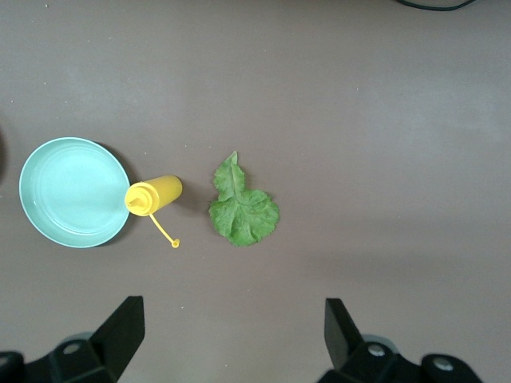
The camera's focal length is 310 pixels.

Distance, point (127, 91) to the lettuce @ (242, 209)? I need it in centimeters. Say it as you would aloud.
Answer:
Twenty-nine centimetres.
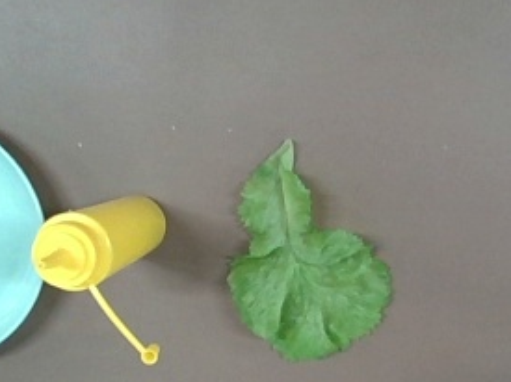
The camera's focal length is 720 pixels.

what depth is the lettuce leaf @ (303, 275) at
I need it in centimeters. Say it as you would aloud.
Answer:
Fifty-five centimetres.
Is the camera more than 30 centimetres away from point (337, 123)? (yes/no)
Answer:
Yes.
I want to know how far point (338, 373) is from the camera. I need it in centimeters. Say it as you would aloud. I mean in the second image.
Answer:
Fifty-seven centimetres.
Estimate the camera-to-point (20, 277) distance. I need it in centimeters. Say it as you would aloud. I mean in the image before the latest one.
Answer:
Sixty centimetres.
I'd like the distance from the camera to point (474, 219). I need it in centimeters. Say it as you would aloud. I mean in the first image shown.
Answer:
Fifty-seven centimetres.
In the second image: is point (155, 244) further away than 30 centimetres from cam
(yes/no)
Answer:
Yes.
